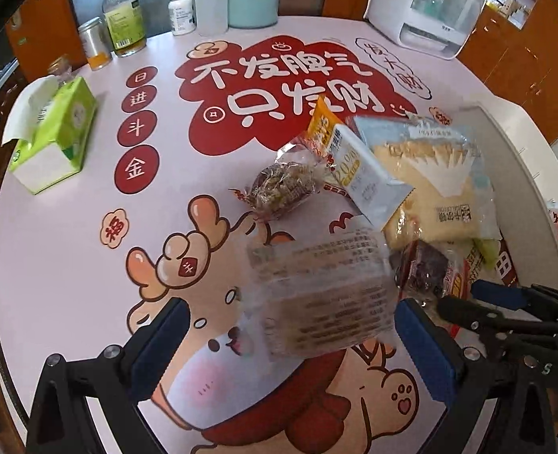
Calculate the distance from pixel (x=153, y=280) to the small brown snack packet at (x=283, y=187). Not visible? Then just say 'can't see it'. Best guess: 131 millimetres.
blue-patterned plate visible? no
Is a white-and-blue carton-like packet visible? yes
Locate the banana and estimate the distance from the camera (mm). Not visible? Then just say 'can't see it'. can't see it
